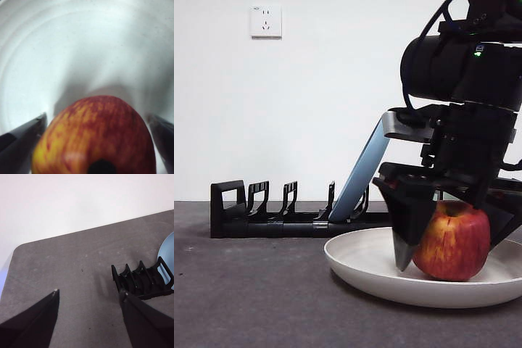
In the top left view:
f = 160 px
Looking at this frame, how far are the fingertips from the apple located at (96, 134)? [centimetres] approximately 5.6 cm
